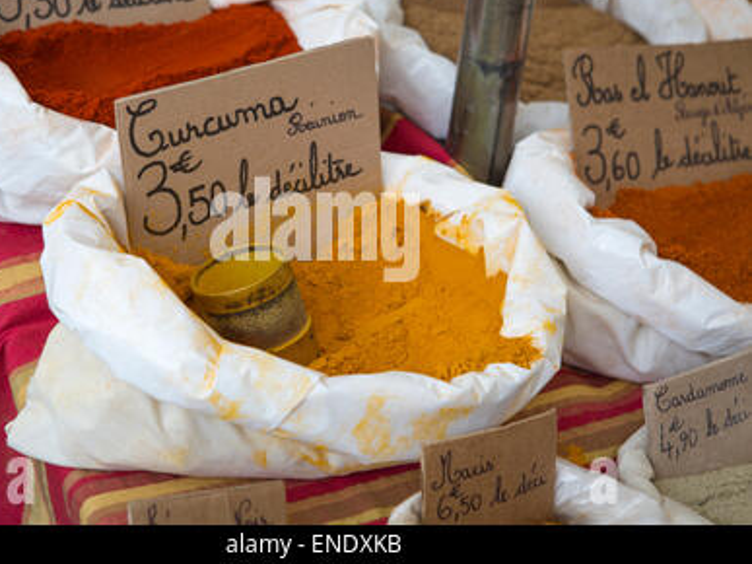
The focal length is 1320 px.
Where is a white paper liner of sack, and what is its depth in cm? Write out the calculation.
Pixel: (243, 391)
Edge pixels: (34, 376), (562, 329)
Size in pixels = √((562 - 34)² + (376 - 329)²) = 530 px
Actual size ≈ 35.2 cm
Depth = focal length × actual size / size in pixels = 1320 × 35.2 / 530 = 87.7 cm
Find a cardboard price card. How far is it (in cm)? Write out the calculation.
Pixel: (247, 142)
Edge pixels: (127, 191), (377, 90)
Size in pixels = √((377 - 127)² + (191 - 90)²) = 270 px
Actual size ≈ 20.8 cm
Depth = focal length × actual size / size in pixels = 1320 × 20.8 / 270 = 101.7 cm
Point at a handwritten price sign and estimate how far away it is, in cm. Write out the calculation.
Pixel: (214, 506)
Edge pixels: (127, 512), (284, 502)
Size in pixels = √((284 - 127)² + (512 - 502)²) = 157 px
Actual size ≈ 9.6 cm
Depth = focal length × actual size / size in pixels = 1320 × 9.6 / 157 = 80.7 cm
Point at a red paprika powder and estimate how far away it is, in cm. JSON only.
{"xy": [133, 55], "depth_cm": 121.2}
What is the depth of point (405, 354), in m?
0.952
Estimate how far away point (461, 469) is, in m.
0.844
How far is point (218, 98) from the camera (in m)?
0.994
